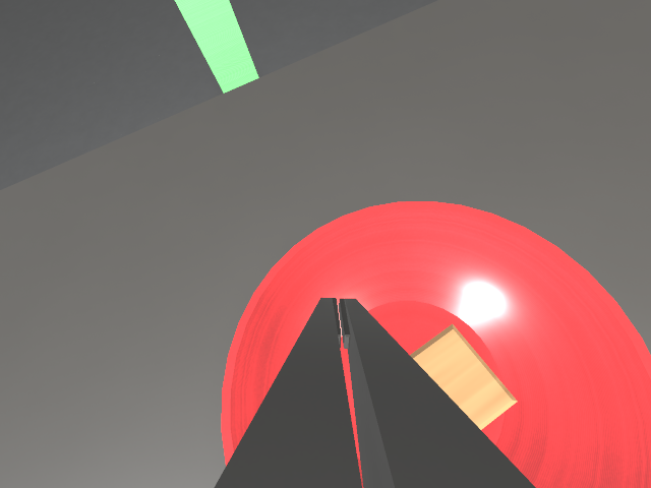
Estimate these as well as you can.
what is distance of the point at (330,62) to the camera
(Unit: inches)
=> Roughly 8.5 inches from the viewpoint.
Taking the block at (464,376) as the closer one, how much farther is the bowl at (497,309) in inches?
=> It's 1.3 inches deeper.
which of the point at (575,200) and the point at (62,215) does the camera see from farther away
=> It's the point at (62,215).
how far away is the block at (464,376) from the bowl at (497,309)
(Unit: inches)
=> My estimate is 1.7 inches.
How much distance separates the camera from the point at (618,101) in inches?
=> It's 6.8 inches away.
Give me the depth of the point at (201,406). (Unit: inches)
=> It's about 5.6 inches away.
